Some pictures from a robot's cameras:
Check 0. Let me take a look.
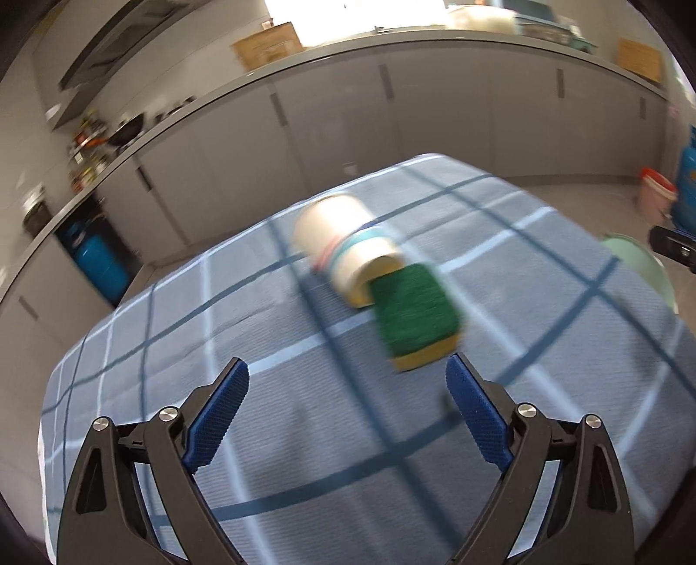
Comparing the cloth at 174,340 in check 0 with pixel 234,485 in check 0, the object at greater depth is the cloth at 174,340 in check 0.
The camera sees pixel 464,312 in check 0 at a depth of one hundred eighty-nine millimetres.
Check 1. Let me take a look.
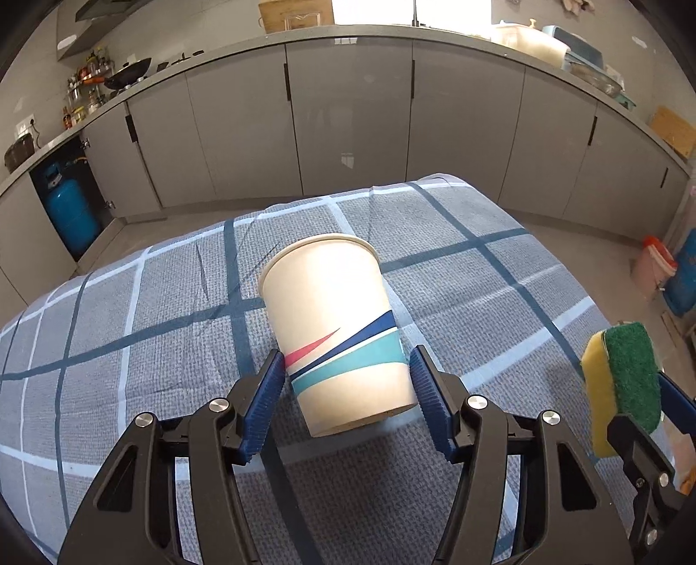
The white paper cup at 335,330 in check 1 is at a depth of one hundred nine millimetres.
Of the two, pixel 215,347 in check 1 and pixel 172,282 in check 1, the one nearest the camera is pixel 215,347 in check 1.
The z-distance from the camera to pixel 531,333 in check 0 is one hundred fifty-nine millimetres.
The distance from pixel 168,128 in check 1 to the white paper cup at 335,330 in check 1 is one thousand two hundred eighty-three millimetres.
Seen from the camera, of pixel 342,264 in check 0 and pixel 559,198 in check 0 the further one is pixel 559,198 in check 0.
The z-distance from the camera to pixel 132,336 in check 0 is two hundred seventy-six millimetres.
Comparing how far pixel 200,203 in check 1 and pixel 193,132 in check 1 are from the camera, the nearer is pixel 193,132 in check 1.
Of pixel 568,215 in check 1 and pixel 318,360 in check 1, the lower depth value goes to pixel 318,360 in check 1.
